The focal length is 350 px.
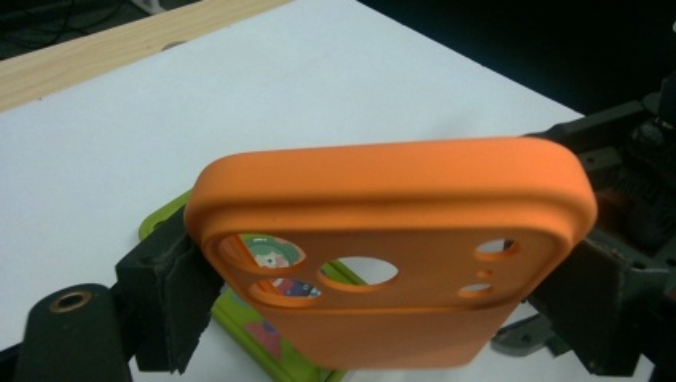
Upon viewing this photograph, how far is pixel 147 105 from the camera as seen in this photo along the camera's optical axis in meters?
0.29

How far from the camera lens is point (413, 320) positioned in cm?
9.6

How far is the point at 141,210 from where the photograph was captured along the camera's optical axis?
9.14 inches

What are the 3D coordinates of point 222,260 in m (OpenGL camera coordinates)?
(-0.025, -0.015, -0.075)

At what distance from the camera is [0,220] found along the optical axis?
21.0 cm

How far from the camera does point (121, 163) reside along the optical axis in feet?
0.83

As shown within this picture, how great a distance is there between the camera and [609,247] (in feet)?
0.22

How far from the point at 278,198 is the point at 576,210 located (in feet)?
0.16

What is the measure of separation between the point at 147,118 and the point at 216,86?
0.230 ft

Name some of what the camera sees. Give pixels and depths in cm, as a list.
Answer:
- orange phone case (391, 239): 6.3 cm

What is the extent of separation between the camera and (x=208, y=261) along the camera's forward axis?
0.08 meters

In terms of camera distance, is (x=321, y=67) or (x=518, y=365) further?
(x=321, y=67)

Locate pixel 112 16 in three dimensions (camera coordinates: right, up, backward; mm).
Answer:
(-1007, 780, -1530)

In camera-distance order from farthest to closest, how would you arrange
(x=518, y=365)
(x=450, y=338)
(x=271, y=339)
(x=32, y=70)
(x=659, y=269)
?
(x=32, y=70) > (x=518, y=365) > (x=271, y=339) > (x=450, y=338) > (x=659, y=269)

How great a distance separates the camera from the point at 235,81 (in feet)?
1.10

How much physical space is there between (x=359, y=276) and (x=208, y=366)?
0.342ft

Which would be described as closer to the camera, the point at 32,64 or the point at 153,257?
the point at 153,257
